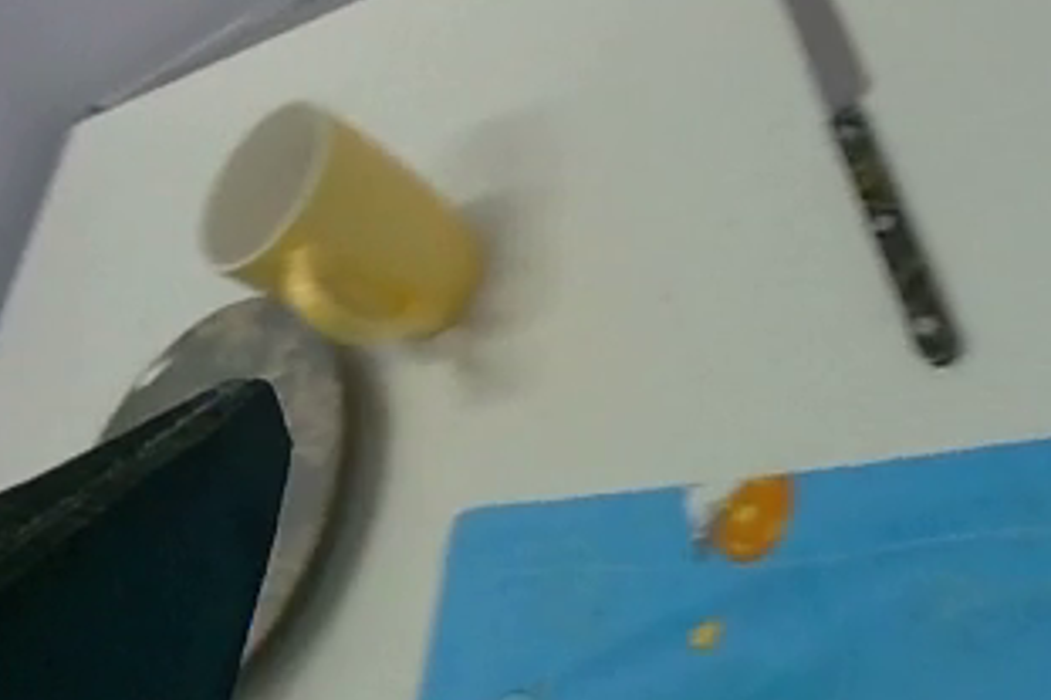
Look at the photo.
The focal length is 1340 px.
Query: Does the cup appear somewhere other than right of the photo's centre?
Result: yes
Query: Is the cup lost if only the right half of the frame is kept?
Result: yes
